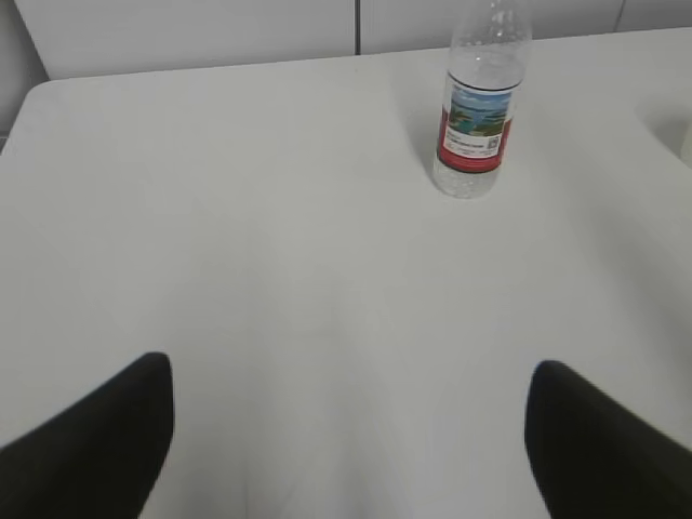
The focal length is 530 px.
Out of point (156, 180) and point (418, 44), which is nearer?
point (156, 180)

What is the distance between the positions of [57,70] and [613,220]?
0.660m

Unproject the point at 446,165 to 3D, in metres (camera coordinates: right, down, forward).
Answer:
(0.093, -0.071, 0.496)

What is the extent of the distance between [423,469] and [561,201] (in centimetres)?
29.3

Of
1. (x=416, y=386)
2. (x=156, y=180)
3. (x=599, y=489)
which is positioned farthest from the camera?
(x=156, y=180)

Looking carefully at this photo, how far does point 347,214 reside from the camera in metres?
0.501

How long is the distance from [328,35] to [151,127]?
0.256 meters

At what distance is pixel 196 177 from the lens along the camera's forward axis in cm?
54.1

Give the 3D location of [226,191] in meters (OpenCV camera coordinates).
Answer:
(-0.118, -0.049, 0.525)

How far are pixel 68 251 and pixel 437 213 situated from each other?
0.334 m

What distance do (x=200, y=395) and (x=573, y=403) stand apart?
0.327m

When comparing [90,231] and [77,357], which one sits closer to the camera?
[77,357]

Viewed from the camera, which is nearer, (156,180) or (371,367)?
(371,367)

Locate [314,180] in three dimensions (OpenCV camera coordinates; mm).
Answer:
(-32, -62, 536)

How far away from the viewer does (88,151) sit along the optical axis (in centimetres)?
57.1

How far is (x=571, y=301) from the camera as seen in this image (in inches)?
16.87

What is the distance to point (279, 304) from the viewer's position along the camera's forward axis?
431 millimetres

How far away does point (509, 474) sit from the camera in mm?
338

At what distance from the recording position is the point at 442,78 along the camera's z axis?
2.178 ft

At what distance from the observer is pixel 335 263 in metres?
0.460

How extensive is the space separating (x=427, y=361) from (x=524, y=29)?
0.262m

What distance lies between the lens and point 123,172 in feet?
1.796

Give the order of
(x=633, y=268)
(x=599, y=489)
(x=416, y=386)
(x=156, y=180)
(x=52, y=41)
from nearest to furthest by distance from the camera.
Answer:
1. (x=599, y=489)
2. (x=416, y=386)
3. (x=633, y=268)
4. (x=156, y=180)
5. (x=52, y=41)
